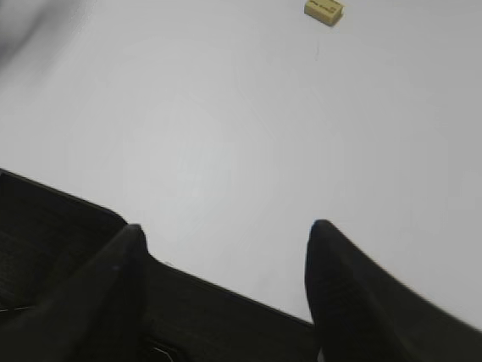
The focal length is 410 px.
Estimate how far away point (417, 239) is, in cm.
31.3
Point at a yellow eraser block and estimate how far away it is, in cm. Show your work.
Pixel: (320, 7)
Endpoints: (309, 1), (339, 17)
Size in the image = sqrt((339 - 309)**2 + (17 - 1)**2) = 34 px
Real size ~ 3.3 cm
Depth = focal length * real size / size in the image = 410 * 3.3 / 34 = 39.8 cm
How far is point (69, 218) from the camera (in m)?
1.050
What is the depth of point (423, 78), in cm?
37.2
